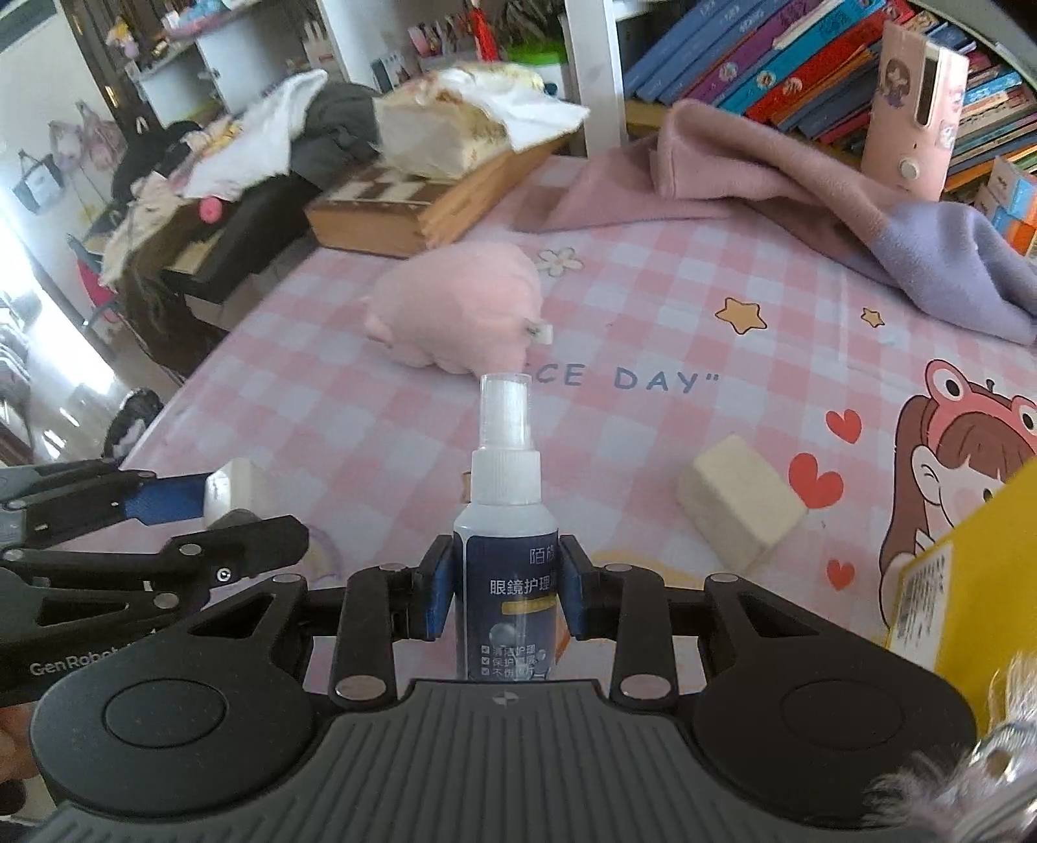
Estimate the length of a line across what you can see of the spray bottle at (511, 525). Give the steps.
Real size ≈ 2.8 cm
Edge pixels: (453, 528), (555, 523)
Apparent size = √((555 − 453)² + (528 − 523)²) = 102 px
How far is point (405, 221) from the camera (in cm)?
34.3
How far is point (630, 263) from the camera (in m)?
0.33
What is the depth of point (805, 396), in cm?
24.3
